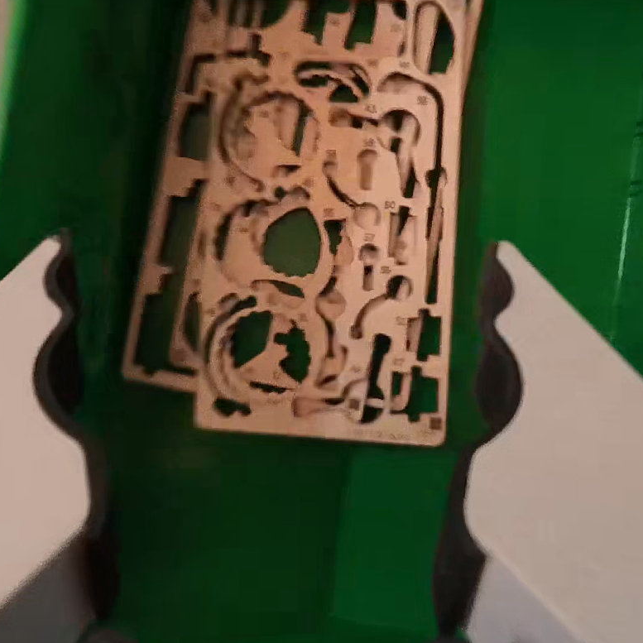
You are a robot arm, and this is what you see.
What's the depth of the spot at 438,37 in this frame in centimeters? Answer in JSON.
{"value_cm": 25.6}

So how far away from us is the spot at 280,226 in this picture in centimeters? Answer in JSON.
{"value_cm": 25.4}

Tell me how far it is between the spot at 280,226 and the spot at 486,458. I need it in centimeters. Answer in JSON.
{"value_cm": 18.3}

what depth is the spot at 611,519 at
I need it in centimeters. Answer in JSON.
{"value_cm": 7.6}

I want to know how far the spot at 611,519 is from the spot at 518,98. I need it in centimeters. Answer in JSON.
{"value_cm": 21.7}

what is distance of the spot at 518,98 to the camera
I need it in centimeters. Answer in JSON.
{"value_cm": 25.8}

Please tell me the depth of the spot at 486,458 as seen from the camera. I need it in centimeters. Answer in JSON.
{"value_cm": 8.2}

